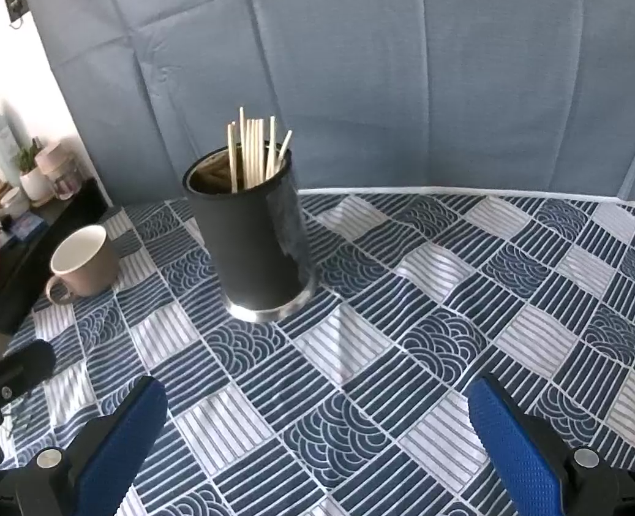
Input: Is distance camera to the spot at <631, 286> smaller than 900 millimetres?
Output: Yes.
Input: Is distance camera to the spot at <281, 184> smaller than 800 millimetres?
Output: Yes.
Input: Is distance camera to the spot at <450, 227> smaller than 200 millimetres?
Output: No.
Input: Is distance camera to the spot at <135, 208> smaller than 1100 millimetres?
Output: Yes.
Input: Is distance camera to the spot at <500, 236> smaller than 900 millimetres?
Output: Yes.
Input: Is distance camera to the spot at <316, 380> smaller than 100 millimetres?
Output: No.
